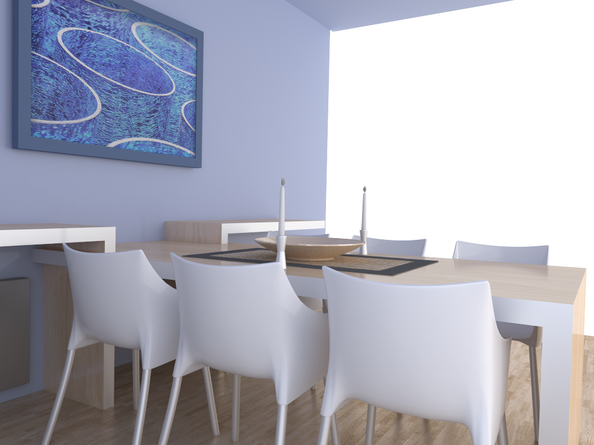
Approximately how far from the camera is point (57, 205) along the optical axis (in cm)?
263

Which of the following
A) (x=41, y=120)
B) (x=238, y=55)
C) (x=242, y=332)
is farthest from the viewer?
(x=238, y=55)

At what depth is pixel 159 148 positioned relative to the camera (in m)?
3.12

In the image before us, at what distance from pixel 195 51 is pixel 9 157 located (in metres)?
1.42

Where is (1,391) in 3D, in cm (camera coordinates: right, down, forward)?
(-139, 80, 241)

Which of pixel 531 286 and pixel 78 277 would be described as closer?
pixel 531 286

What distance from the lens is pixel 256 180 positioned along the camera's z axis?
162 inches

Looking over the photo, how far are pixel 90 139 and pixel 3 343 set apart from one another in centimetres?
108

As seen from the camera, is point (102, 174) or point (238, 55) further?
point (238, 55)

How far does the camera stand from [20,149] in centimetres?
245

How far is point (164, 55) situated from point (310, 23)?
6.71 ft

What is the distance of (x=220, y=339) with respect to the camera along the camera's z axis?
5.21 ft

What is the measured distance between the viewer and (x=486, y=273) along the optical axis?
1.91 meters

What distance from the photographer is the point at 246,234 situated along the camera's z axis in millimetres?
4014

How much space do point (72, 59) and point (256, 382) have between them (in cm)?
192

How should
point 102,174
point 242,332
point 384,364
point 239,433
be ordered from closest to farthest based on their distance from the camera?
point 384,364 < point 242,332 < point 239,433 < point 102,174

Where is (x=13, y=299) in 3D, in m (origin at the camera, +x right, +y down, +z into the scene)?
(-1.30, 0.35, 2.37)

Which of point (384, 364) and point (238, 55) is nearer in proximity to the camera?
point (384, 364)

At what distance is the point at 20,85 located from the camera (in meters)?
2.37

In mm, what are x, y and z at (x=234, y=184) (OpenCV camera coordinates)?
(-469, -286, 3867)

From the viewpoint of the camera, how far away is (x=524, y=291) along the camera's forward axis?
1505mm

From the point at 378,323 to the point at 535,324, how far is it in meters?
0.43

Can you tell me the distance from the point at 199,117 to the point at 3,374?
1875 millimetres
